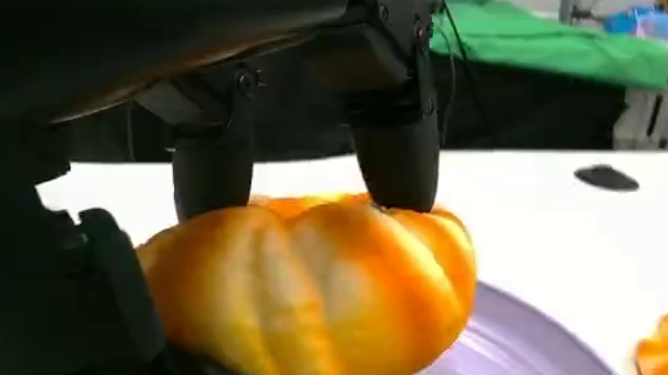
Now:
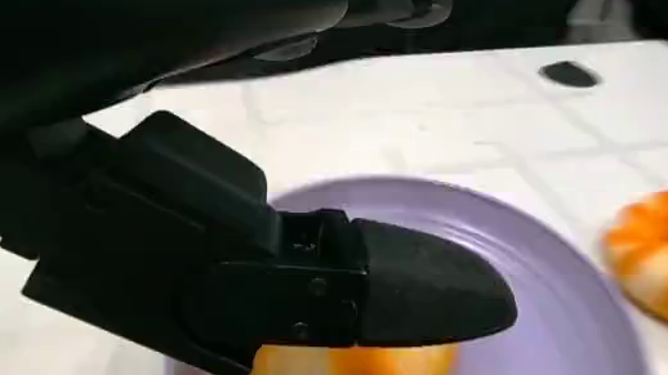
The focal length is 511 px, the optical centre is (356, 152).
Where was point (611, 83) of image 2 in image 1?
[654, 189]
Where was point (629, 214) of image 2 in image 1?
[664, 323]
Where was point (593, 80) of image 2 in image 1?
[634, 185]
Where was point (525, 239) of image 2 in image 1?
[532, 337]
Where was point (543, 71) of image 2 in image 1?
[578, 173]
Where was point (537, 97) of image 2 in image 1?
[568, 198]
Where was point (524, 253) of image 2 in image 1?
[531, 354]
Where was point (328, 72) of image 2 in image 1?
[347, 161]
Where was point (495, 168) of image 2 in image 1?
[512, 264]
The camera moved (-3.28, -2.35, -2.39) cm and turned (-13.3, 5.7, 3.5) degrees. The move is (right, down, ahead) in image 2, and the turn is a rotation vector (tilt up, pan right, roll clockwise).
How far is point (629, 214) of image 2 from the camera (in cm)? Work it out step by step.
Match in image 1: (664, 323)
Lens distortion: small
With the camera's turn undone = (664, 323) rotated by (13.3, -5.7, -3.5) degrees = (592, 178)
Shift in x = 592 − 629 = -37 px
Pixels from centre = 592 − 356 = 236 px
Depth = (focal length × move right − pixels from centre × move ahead) / shift = (511 × (-3.28) − 236 × (-2.39)) / (-37) = (-1676.08 − (-564.04)) / (-37) = -1112.04 / (-37) = 30.1 cm
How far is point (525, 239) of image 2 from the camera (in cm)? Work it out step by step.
Match in image 1: (532, 337)
Lens distortion: small
With the camera's turn undone = (532, 337) rotated by (13.3, -5.7, -3.5) degrees = (476, 199)
Shift in x = 476 − 525 = -49 px
Pixels from centre = 476 − 356 = 120 px
Depth = (focal length × move right − pixels from centre × move ahead) / shift = (511 × (-3.28) − 120 × (-2.39)) / (-49) = (-1676.08 − (-286.8)) / (-49) = -1389.28 / (-49) = 28.4 cm
